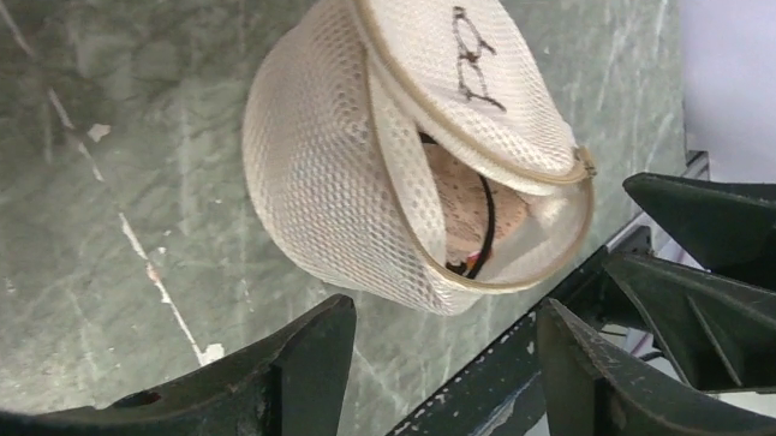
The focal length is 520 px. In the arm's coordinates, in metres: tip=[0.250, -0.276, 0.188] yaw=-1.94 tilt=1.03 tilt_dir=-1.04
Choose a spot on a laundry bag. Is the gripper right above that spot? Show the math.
Laundry bag: pixel (419, 169)
Spot straight below the gripper: (213, 239)
Offset right in the image ~ 0.037 m
Offset up in the image ~ 0.038 m
Image right, in the arm's axes = (cos(yaw), sin(yaw)) = (cos(-1.94), sin(-1.94)) = (-0.361, -0.933)
Image up, in the arm's axes = (-sin(yaw), cos(yaw)) = (0.933, -0.361)
Move = offset right * image right + offset up * image up = 0.037 * (-0.361, -0.933) + 0.038 * (0.933, -0.361) = (0.022, -0.048) m
Goal = tip + move = (0.250, -0.276) + (0.022, -0.048) = (0.272, -0.324) m
Length of the move = sqrt(0.022**2 + (-0.048)**2) = 0.053 m
Lined up (within 0.02 m)? 0.053 >= 0.02, so no
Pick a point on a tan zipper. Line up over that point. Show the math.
Tan zipper: pixel (582, 172)
Spot straight below the gripper: (213, 239)
Offset right in the image ~ 0.127 m
Offset up in the image ~ 0.037 m
Image right, in the arm's axes = (cos(yaw), sin(yaw)) = (cos(-1.94), sin(-1.94)) = (-0.361, -0.933)
Image up, in the arm's axes = (-sin(yaw), cos(yaw)) = (0.933, -0.361)
Move = offset right * image right + offset up * image up = 0.127 * (-0.361, -0.933) + 0.037 * (0.933, -0.361) = (-0.011, -0.132) m
Goal = tip + move = (0.250, -0.276) + (-0.011, -0.132) = (0.239, -0.408) m
Length of the move = sqrt((-0.011)**2 + (-0.132)**2) = 0.132 m
Lined up to begin with (within 0.02 m)? 0.132 >= 0.02, so no
